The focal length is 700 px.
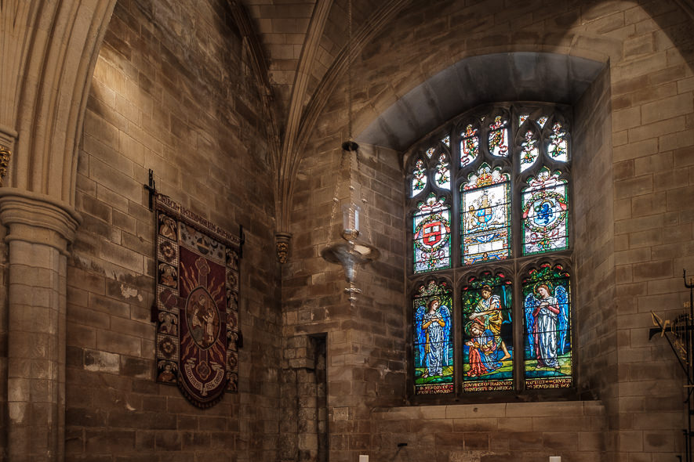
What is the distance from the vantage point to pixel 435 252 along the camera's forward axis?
391 inches

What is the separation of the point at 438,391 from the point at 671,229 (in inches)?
148

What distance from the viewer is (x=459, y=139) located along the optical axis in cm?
1013

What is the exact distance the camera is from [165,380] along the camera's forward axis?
6946mm

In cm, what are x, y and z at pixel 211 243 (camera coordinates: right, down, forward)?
(-159, 15, 809)

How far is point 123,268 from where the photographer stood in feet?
21.7

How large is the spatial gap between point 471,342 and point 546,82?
11.5 feet

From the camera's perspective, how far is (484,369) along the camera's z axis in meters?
9.14

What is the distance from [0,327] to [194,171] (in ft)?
10.6

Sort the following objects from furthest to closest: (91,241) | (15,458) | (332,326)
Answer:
(332,326) → (91,241) → (15,458)

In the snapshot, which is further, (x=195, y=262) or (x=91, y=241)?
(x=195, y=262)

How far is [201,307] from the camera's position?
770 centimetres

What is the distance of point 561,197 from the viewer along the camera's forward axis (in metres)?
9.16

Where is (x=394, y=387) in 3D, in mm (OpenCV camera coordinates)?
(653, 2144, 9447)

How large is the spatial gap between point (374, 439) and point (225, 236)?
3.19m

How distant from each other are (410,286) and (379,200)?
1.33 metres

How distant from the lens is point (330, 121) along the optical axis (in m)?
9.86

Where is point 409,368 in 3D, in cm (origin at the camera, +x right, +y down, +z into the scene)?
(88, 194, 976)

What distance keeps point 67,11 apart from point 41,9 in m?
0.21

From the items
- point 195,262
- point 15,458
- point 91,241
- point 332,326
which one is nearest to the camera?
point 15,458

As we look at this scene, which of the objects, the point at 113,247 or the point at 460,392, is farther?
the point at 460,392

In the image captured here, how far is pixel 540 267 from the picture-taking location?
9.06 metres
